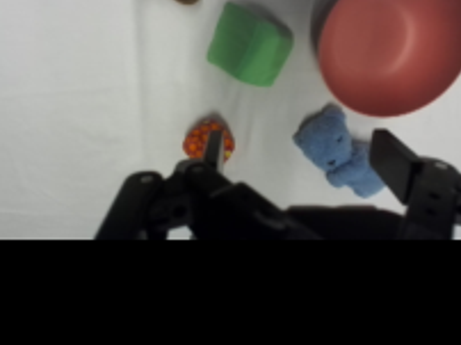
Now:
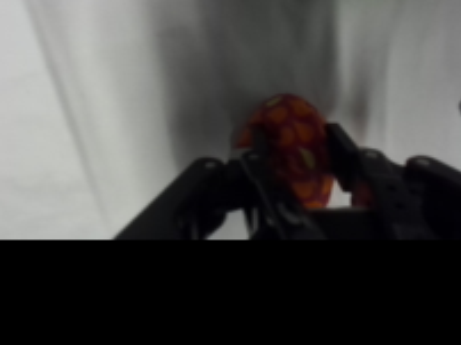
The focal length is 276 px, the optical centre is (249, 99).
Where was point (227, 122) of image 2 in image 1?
[191, 123]
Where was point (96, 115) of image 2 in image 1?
[135, 110]
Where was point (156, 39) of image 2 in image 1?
[168, 85]
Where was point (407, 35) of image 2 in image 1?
[271, 103]
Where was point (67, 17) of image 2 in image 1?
[134, 69]
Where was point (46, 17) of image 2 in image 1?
[125, 68]
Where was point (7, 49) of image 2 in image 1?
[106, 76]
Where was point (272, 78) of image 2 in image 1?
[213, 109]
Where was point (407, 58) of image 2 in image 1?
[270, 112]
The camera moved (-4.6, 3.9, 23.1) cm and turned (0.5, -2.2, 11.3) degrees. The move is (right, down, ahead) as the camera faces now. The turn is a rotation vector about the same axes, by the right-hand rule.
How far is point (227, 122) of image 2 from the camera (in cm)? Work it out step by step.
In image 1: (191, 123)
Lens distortion: small
Corrected for the turn = (191, 123) rotated by (-0.5, 2.2, -11.3) degrees = (208, 135)
Shift in x = 208 - 227 = -19 px
Pixels from centre = 208 - 249 = -41 px
Depth = (focal length · move right - pixels from centre · move ahead) / shift = (276 · (-4.6) - (-41) · 23.1) / (-19) = (-1269.6 - (-947.1)) / (-19) = -322.5 / (-19) = 17.0 cm
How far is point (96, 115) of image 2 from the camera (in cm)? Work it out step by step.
In image 1: (135, 110)
Lens distortion: small
Corrected for the turn = (135, 110) rotated by (-0.5, 2.2, -11.3) degrees = (152, 133)
Shift in x = 152 - 96 = 56 px
Pixels from centre = 152 - 249 = -97 px
Depth = (focal length · move right - pixels from centre · move ahead) / shift = (276 · (-4.6) - (-97) · 23.1) / 56 = (-1269.6 - (-2240.7)) / 56 = 971.1 / 56 = 17.3 cm
